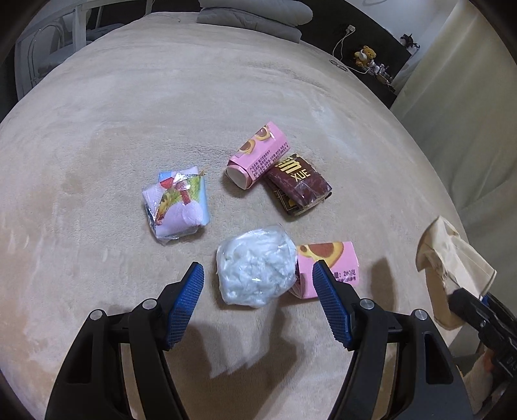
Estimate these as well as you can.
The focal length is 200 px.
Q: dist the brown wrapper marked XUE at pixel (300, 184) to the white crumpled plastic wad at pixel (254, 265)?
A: The actual distance between the brown wrapper marked XUE at pixel (300, 184) and the white crumpled plastic wad at pixel (254, 265) is close to 96 millimeters.
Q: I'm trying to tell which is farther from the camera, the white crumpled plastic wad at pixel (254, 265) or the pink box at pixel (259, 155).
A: Of the white crumpled plastic wad at pixel (254, 265) and the pink box at pixel (259, 155), the one farther from the camera is the pink box.
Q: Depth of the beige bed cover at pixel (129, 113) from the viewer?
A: The beige bed cover at pixel (129, 113) sits 173 millimeters from the camera.
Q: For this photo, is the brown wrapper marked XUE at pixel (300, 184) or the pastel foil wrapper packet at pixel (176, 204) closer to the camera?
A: For the brown wrapper marked XUE at pixel (300, 184) versus the pastel foil wrapper packet at pixel (176, 204), closer to the camera is the pastel foil wrapper packet.
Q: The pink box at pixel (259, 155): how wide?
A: The real-world width of the pink box at pixel (259, 155) is close to 31 millimeters.
